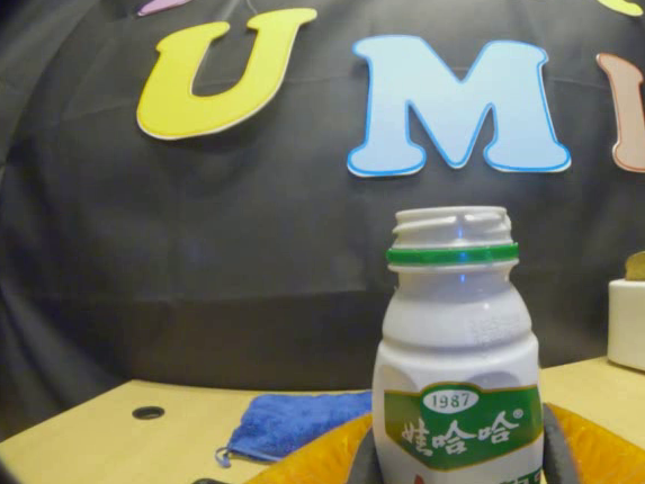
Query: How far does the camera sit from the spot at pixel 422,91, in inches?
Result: 21.4 in
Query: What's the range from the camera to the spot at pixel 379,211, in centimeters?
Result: 54.4 cm
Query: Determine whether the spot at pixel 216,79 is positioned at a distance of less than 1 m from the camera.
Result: yes
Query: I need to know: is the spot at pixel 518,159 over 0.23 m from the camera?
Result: yes
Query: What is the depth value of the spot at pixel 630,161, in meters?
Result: 0.516 m
